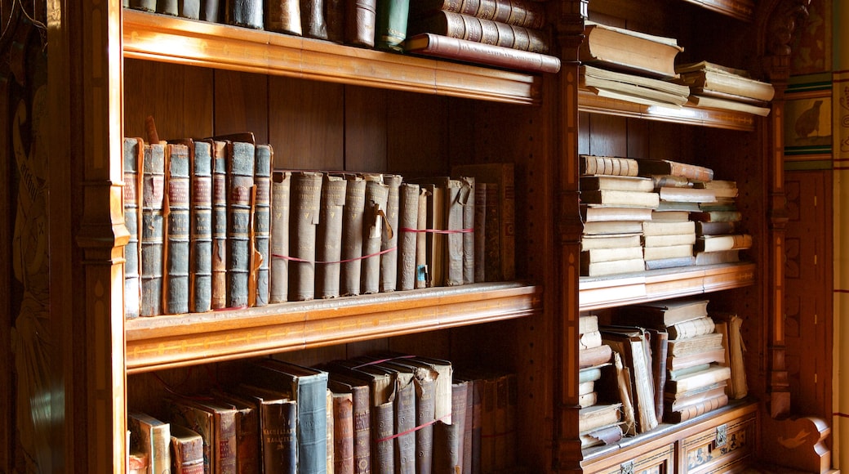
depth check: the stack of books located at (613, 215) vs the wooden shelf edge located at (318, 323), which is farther The stack of books is more distant.
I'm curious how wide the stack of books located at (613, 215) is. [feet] Best guess: 0.6 feet.
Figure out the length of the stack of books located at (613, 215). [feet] About 1.1 feet, I think.
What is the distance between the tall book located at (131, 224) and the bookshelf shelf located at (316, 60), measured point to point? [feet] Around 1.8 feet.
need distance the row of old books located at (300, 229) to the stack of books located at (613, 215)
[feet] approx 3.5 feet
